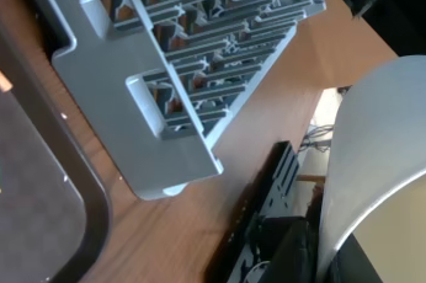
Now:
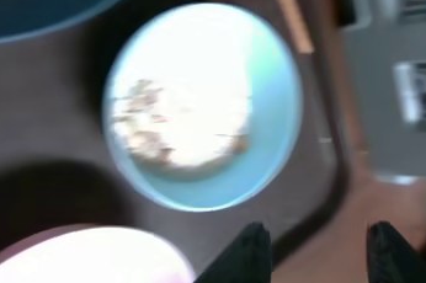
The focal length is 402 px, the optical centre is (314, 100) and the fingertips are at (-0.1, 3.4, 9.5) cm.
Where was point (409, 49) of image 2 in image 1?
[134, 63]
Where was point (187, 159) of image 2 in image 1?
out of view
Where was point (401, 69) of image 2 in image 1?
[132, 84]
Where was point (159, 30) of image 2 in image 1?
out of view
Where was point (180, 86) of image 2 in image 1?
out of view
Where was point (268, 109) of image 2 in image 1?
out of view
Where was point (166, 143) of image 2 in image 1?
out of view
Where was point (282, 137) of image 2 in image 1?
out of view
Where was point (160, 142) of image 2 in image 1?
out of view
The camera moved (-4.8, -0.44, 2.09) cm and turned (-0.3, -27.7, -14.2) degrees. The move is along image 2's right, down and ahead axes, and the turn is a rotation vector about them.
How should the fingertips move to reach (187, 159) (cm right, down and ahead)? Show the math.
Match in image 1: out of view, so can't triangulate
Depth by eye ≈ 25.4 cm
Right of the camera = (x − centre x) × depth ÷ focal length = (187 − 314) × 25.4 ÷ 402 = -8.0 cm
Down from the camera = (y − centre y) × depth ÷ focal length = (159 − 100) × 25.4 ÷ 402 = 3.7 cm
From the fingertips = (right, down, depth) − fingertips = (-8.0, 3.7, 25.4) − (-0.1, 3.4, 9.5) = (-7.9, 0.3, 15.9) cm
Is that point where the fingertips would close? no
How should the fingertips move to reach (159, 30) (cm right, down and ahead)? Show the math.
Match in image 1: out of view, so can't triangulate
Depth by eye ≈ 22.2 cm
Right of the camera = (x − centre x) × depth ÷ focal length = (159 − 314) × 22.2 ÷ 402 = -8.6 cm
Down from the camera = (y − centre y) × depth ÷ focal length = (30 − 100) × 22.2 ÷ 402 = -3.9 cm
From the fingertips = (right, down, depth) − fingertips = (-8.6, -3.9, 22.2) − (-0.1, 3.4, 9.5) = (-8.5, -7.3, 12.7) cm
Is that point where the fingertips would close? no
